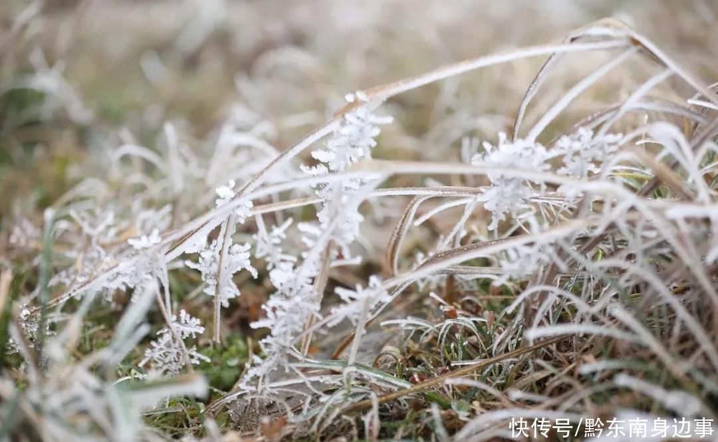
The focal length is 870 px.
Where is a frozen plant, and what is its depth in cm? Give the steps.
Location: (225, 253)
Edge pixels: (222, 305), (233, 181)
Span in pixels = √((233 − 222)² + (305 − 181)²) = 124 px
Real span ≈ 4.2 cm
Distance from the camera = focal length × real span ÷ span in pixels = 870 × 4.2 ÷ 124 = 29.5 cm
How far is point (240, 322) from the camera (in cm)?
38.9
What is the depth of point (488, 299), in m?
0.354
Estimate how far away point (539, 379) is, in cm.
29.2
